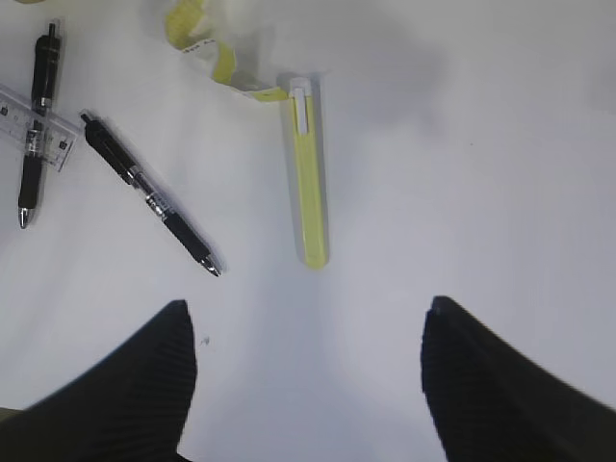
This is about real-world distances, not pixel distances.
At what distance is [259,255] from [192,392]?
0.218m

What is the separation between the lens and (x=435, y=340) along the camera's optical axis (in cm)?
10.8

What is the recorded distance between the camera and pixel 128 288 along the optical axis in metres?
0.351

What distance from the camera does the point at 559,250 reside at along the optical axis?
0.307 m

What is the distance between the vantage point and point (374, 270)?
32.5cm

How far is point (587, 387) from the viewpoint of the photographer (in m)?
0.314

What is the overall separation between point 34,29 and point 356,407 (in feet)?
1.162

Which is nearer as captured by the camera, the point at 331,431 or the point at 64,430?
the point at 64,430

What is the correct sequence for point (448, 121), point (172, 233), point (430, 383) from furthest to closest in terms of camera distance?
point (172, 233), point (448, 121), point (430, 383)

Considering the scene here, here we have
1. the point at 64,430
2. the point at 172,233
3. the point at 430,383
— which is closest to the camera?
the point at 64,430

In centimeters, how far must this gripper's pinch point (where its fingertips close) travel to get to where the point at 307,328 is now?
22.2

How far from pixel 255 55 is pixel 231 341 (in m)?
0.203

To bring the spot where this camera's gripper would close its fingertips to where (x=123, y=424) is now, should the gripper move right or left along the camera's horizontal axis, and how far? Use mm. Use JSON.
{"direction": "left", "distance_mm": 29}

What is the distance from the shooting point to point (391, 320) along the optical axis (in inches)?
12.88

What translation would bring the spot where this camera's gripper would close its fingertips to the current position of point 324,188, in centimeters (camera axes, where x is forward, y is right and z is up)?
(20.2, 1.2, 4.2)

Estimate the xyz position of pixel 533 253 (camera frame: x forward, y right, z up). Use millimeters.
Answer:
(310, 146, -27)

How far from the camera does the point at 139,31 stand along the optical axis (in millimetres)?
329

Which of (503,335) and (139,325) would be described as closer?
(503,335)

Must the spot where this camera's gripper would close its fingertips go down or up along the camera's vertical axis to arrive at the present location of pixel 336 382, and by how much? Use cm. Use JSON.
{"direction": "down", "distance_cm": 9.6}

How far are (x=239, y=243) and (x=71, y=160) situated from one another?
0.451 ft

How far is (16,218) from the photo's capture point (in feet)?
1.172

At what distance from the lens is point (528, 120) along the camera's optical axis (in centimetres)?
30.1

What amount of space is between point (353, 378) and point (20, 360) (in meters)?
0.258

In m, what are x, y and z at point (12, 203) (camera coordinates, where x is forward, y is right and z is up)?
(0.356, -0.223, 0.007)

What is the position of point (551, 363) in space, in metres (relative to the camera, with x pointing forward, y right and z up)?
(0.316, 0.161, -0.100)

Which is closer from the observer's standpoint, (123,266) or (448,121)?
(448,121)

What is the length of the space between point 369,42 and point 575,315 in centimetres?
22.3
